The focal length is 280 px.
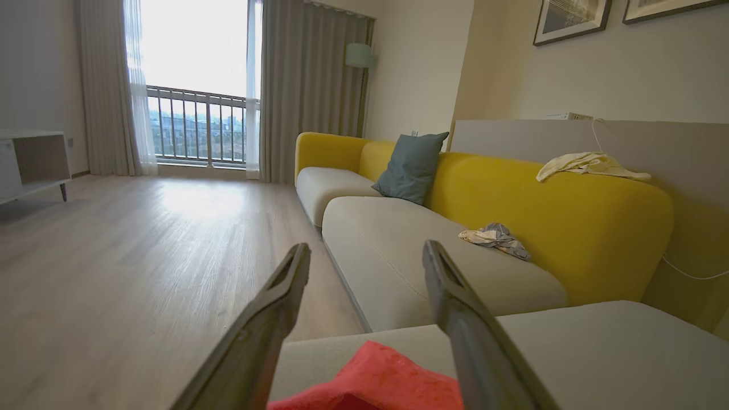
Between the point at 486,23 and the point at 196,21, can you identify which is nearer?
the point at 486,23

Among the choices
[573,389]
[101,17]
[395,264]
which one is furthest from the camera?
[101,17]

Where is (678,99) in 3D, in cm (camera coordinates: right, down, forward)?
(125.6, -41.9, 106.9)

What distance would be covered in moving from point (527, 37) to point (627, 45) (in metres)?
0.606

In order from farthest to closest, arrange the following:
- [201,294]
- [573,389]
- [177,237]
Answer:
[177,237] → [201,294] → [573,389]

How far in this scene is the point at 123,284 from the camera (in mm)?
1134

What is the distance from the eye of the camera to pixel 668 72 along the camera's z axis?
1.101 m

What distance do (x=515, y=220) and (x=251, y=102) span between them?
301.4cm

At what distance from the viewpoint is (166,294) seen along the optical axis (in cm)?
110.9

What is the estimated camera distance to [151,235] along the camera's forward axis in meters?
1.599

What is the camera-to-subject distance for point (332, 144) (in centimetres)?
266.0

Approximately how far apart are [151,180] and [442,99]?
279.0 centimetres

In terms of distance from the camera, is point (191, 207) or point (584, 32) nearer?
point (584, 32)

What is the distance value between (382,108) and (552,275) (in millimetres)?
2533

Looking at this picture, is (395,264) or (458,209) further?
(458,209)

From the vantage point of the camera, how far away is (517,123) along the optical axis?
1.387 m

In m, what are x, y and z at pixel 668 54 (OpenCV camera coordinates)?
(1.260, -0.619, 1.100)

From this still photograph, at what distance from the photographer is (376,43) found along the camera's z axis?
3.236 m

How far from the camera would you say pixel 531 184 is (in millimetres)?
1041

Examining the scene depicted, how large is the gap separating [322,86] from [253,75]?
2.467 feet

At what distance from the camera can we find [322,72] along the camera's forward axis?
322.8 cm

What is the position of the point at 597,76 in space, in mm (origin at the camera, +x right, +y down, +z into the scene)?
(1159, -634, 1369)

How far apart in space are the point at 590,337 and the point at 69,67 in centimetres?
375.0
